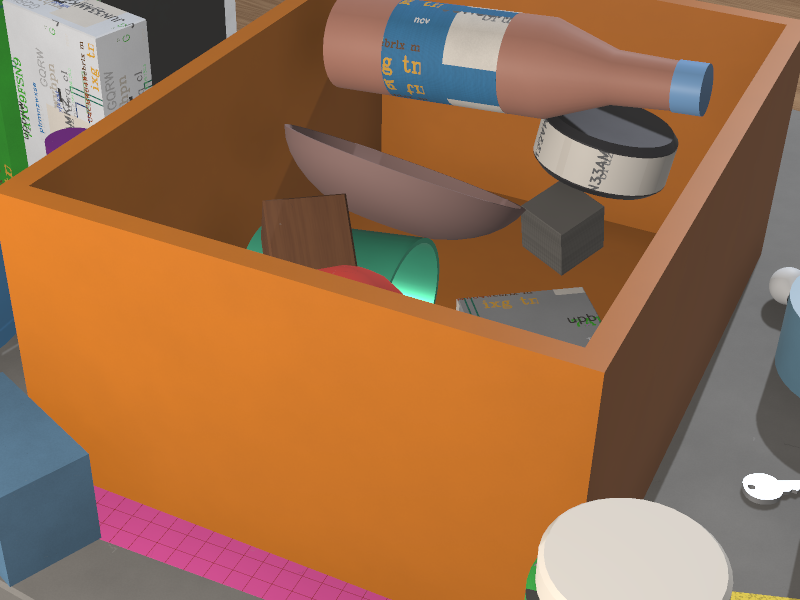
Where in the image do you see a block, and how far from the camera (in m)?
[562, 227], 0.762 m

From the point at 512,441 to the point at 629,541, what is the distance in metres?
0.079

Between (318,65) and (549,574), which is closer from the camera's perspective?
(549,574)

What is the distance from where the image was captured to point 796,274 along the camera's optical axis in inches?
32.69

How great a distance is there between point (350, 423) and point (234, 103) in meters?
0.263

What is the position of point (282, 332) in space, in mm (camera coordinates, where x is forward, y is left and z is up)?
(566, 51, -14)

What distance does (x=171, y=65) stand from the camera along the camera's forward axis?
1.345 meters

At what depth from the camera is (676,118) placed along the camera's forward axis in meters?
0.858

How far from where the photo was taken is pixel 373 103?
942 millimetres

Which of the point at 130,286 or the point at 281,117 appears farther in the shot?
the point at 281,117

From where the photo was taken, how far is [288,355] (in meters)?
0.572

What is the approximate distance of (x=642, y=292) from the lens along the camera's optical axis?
21.50 inches

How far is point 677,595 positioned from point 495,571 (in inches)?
5.57

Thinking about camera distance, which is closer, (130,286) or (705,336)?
(130,286)

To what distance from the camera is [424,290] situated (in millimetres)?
785

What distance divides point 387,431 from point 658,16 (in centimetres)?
39.2

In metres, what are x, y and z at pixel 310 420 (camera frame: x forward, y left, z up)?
(0.587, 0.041, -0.055)

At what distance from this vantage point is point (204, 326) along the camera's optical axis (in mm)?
586

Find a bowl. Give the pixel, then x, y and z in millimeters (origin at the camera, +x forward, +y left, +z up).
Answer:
(398,189), at (695, 1, 59)
